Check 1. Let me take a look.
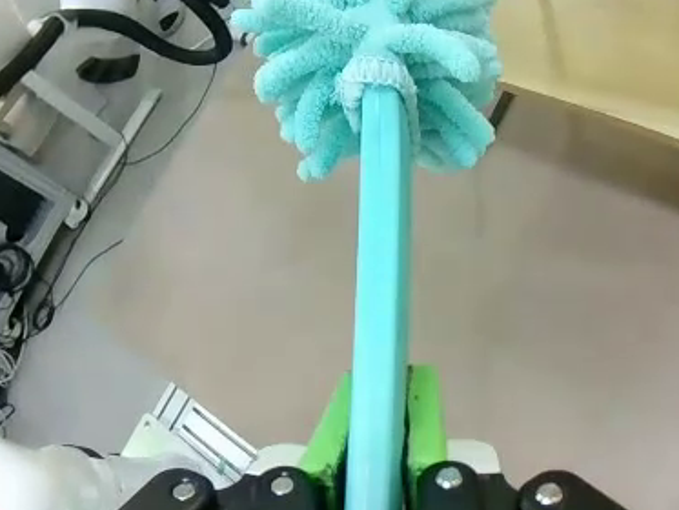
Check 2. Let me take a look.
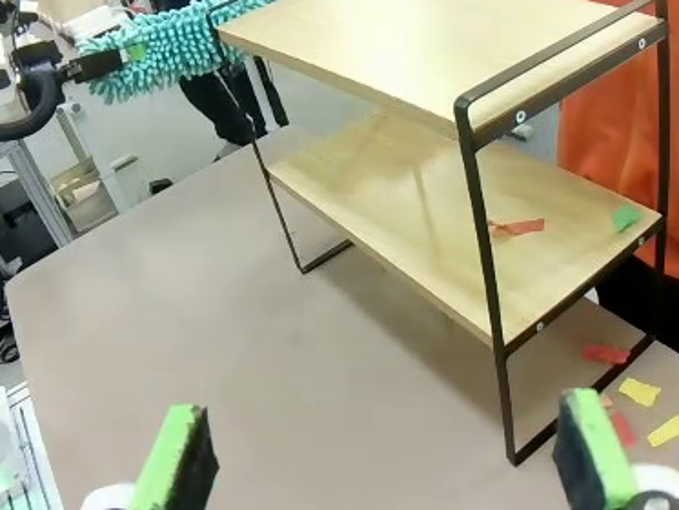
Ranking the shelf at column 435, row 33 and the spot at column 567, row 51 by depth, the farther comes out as the shelf at column 435, row 33.
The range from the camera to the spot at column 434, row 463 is 597 millimeters.
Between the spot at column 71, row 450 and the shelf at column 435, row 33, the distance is 635 millimeters.
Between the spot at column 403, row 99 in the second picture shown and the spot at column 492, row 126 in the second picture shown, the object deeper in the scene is the spot at column 403, row 99 in the second picture shown.
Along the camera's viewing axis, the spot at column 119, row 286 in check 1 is 919 millimeters out.
